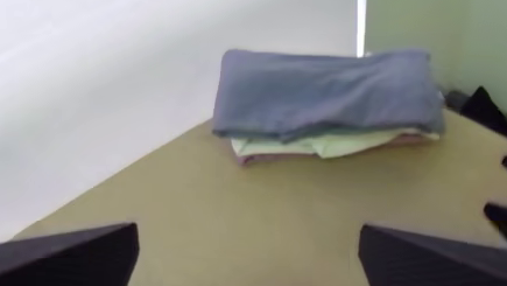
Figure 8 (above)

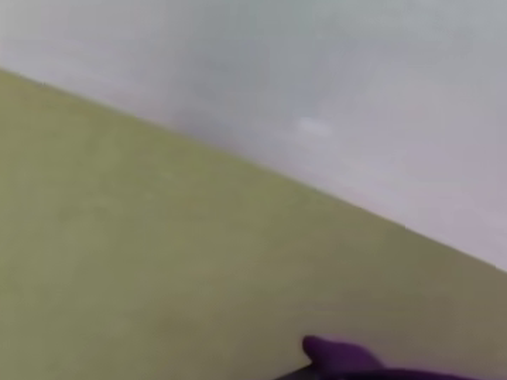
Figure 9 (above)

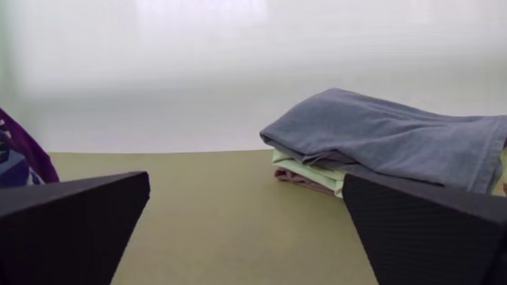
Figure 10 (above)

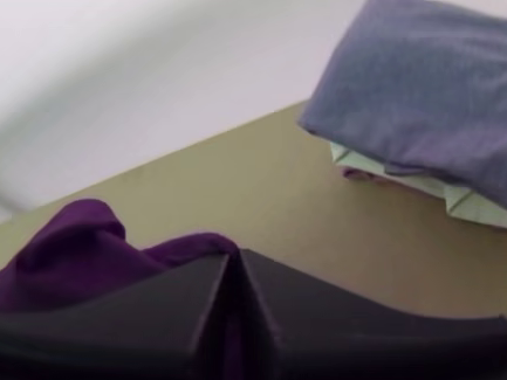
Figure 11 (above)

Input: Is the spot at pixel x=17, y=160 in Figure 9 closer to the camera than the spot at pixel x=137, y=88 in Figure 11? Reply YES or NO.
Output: YES.
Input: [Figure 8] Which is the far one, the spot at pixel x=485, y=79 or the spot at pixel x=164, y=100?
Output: The spot at pixel x=485, y=79.
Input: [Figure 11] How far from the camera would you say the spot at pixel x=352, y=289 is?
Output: 315 mm.
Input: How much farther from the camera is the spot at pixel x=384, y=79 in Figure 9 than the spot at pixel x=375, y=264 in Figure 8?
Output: 139 mm.
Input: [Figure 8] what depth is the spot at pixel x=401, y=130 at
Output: 518 mm.
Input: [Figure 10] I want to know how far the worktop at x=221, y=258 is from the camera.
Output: 304 mm.
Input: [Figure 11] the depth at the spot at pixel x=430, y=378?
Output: 41 mm.
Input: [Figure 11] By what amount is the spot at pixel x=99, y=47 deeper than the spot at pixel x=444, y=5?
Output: 209 mm.
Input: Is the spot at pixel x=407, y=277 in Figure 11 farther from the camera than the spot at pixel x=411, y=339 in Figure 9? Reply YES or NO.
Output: YES.
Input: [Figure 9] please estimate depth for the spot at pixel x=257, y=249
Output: 191 mm.
